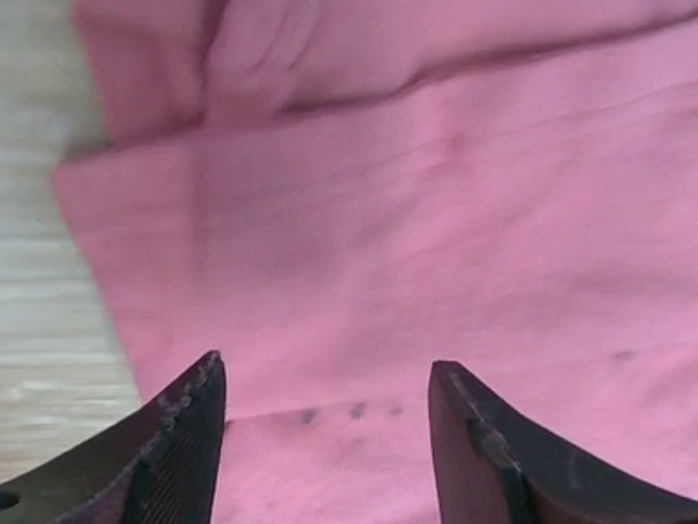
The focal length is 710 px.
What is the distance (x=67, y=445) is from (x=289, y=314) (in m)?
0.07

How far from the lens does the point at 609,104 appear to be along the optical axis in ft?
0.63

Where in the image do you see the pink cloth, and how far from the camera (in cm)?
(490, 173), 19.2 cm

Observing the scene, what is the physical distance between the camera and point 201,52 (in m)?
0.16

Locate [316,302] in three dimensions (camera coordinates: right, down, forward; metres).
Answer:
(-0.009, 0.011, 0.197)

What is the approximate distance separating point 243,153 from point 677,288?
0.14 m

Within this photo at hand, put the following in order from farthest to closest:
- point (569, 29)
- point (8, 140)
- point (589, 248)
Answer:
point (589, 248)
point (569, 29)
point (8, 140)

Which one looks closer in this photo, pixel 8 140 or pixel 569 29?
pixel 8 140

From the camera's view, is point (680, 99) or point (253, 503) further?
point (253, 503)

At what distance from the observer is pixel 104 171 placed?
0.17m

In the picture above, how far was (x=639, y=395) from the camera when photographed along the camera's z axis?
0.797 ft

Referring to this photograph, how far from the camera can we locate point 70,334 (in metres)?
0.18

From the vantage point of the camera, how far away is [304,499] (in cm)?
22.8

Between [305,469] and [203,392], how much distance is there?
0.11 meters

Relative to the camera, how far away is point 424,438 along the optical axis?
0.23 meters

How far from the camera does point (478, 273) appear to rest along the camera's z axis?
0.675ft

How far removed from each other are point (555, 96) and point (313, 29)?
67 mm

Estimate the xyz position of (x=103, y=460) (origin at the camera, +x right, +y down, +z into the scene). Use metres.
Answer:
(-0.031, 0.025, 0.089)
